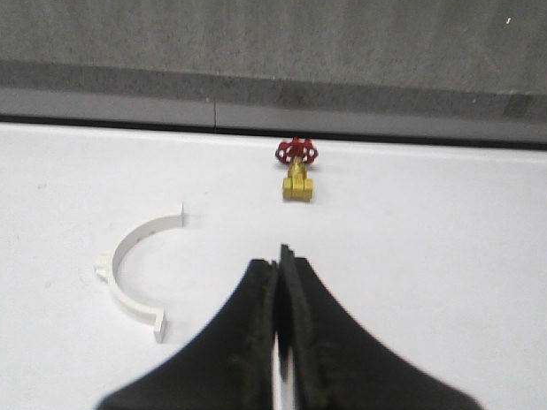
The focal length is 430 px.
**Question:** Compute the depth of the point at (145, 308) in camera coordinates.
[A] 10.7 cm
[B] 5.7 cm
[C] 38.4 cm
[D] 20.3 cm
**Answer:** [C]

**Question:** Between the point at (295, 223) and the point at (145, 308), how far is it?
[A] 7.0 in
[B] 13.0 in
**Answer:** [A]

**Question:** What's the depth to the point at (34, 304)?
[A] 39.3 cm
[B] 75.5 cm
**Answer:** [A]

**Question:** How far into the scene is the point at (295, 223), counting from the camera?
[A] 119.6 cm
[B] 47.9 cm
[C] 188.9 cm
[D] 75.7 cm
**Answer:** [B]

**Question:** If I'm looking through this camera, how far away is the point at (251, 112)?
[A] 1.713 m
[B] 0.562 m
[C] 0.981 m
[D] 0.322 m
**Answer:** [B]

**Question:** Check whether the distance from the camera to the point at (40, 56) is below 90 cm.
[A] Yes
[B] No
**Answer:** [A]

